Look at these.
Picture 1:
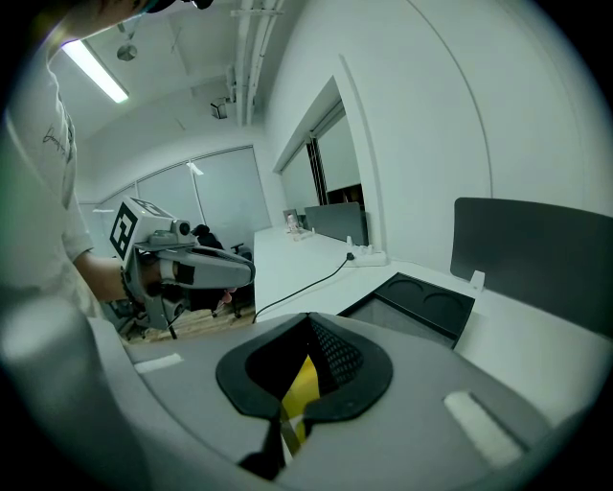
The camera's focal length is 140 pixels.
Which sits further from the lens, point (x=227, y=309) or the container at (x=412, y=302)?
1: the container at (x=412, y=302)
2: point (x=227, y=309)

2

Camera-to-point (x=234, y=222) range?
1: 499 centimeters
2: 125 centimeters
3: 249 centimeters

3

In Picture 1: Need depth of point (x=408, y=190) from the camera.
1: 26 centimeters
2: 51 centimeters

2

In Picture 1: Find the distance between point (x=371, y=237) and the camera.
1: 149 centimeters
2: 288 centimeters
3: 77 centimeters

3

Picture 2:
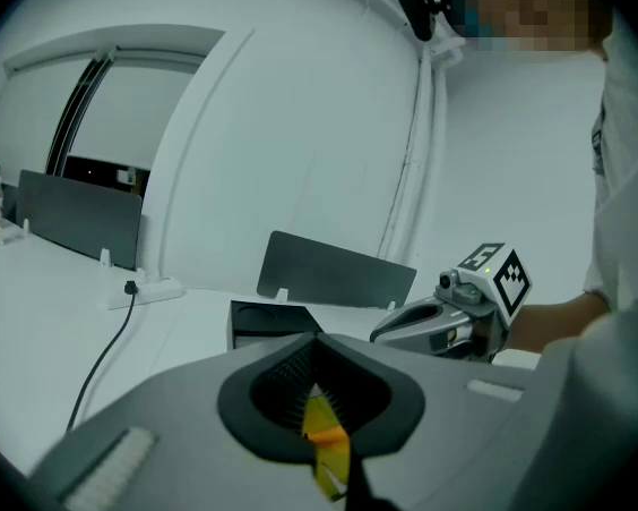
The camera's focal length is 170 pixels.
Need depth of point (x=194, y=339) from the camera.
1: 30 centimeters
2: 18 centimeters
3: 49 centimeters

1

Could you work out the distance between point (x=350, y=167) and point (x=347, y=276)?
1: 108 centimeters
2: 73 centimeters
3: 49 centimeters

3

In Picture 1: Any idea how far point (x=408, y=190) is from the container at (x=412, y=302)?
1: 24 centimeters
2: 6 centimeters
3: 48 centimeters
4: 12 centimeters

3

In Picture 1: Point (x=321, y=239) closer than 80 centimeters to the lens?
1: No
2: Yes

1

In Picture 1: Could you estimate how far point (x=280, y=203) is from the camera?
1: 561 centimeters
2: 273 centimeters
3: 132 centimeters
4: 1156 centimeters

2

